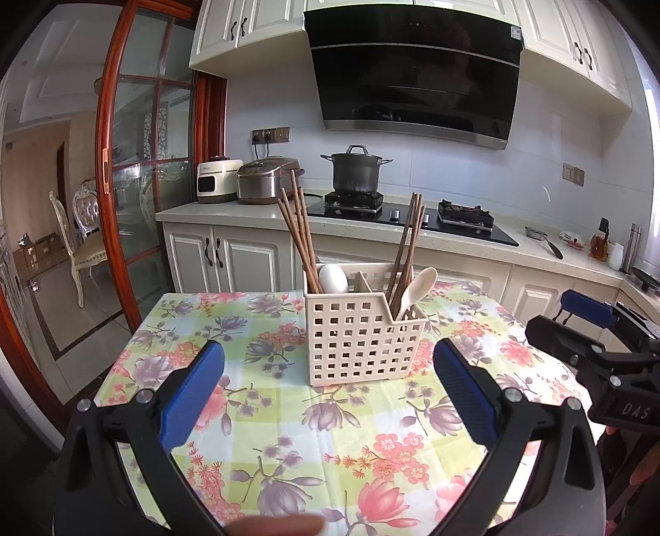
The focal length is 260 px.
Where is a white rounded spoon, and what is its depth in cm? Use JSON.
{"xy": [333, 278], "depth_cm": 31.9}
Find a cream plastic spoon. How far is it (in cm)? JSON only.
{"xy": [417, 288], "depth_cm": 31.8}
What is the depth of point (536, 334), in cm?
10.7
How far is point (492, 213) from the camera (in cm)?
110.7
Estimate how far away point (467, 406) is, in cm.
7.4
